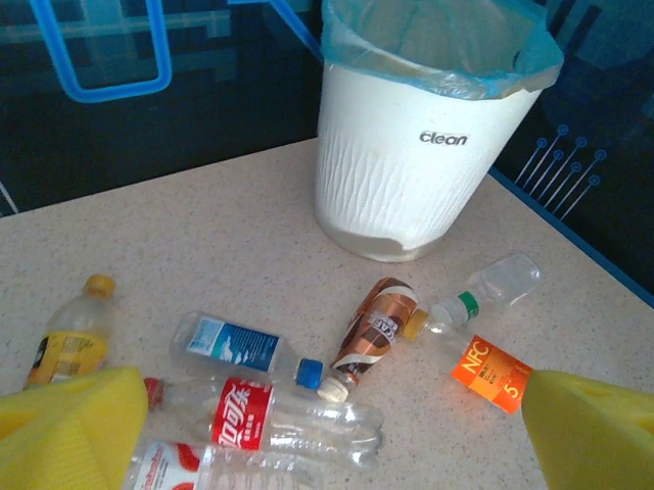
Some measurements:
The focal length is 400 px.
Compared with the spot now at the image centre, does the orange NFC bottle at column 492, row 375 slip out of the picture earlier or later when the camera turns left? Earlier.
Seen from in front of a backlit sign showing this photo, does the orange NFC bottle at column 492, row 375 appear to the left or right of the blue-label bottle at column 231, row 343? Right.
To guard the yellow bottle at column 66, row 342 against a sideways collision with the blue-label bottle at column 231, row 343, on which side of the yellow bottle at column 66, row 342 should a bumper go, left or right? Right.
